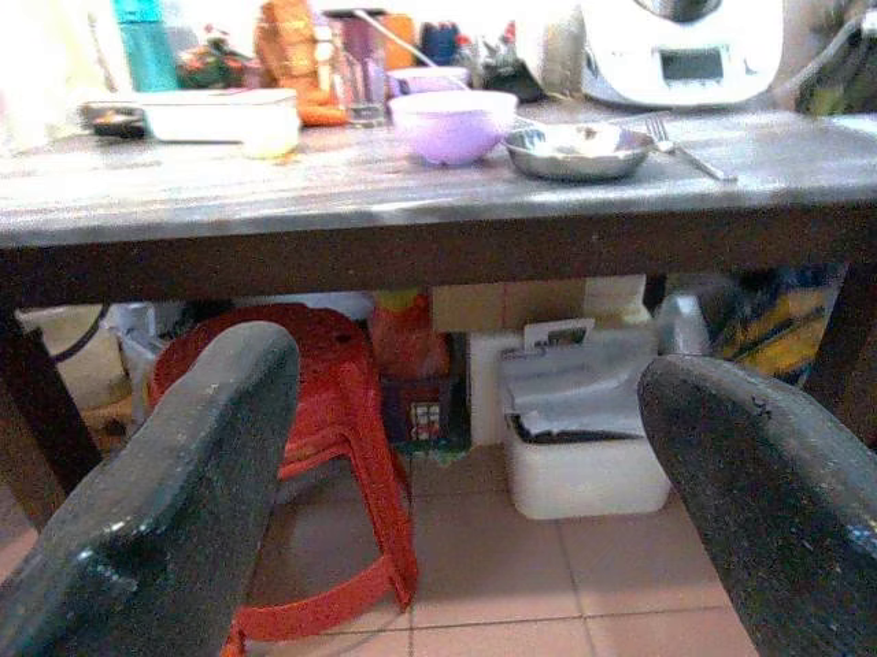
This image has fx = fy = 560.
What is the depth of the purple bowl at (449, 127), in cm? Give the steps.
Physical size ≈ 12.5 cm
Edge pixels: (393, 127), (511, 127)
Size in the image = 511 − 393 = 118 px
Distance = focal length × physical size ÷ size in the image = 560 × 12.5 ÷ 118 = 59.3 cm
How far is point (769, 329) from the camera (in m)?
0.98
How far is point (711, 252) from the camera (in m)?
0.55
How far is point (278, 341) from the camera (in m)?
0.09
